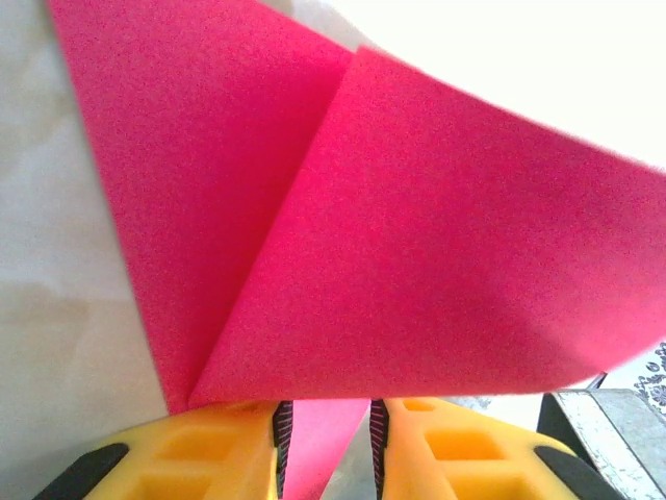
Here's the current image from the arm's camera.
### In this picture, how far from the camera is the spot at (248, 302)? Report lengths in metres. Number only.
0.07

### In this picture, how far from the camera is the spot at (62, 463)? Report lengths in metres. Number only.
0.06

### In this picture, how far from the camera is the spot at (493, 367)? Report lengths in metres. Number only.
0.07

### In this picture, how far from the camera is the spot at (600, 278)? Report lengths in metres. Number only.
0.07

### In this picture, how far from the camera is the spot at (164, 36)? Report lengths in metres. Number only.
0.05

